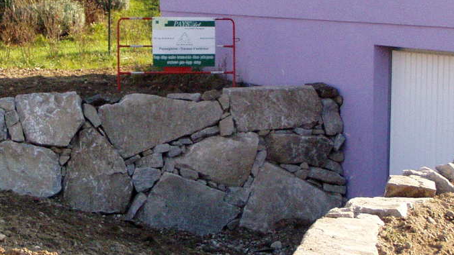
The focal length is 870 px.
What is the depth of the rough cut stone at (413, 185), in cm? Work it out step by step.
Edges: (385, 187), (436, 188)
True span ≈ 38.8 cm
Span in the image = sqrt((436 - 385)^2 + (188 - 187)^2) = 51 px
Depth = focal length * true span / span in the image = 870 * 38.8 / 51 = 661.9 cm
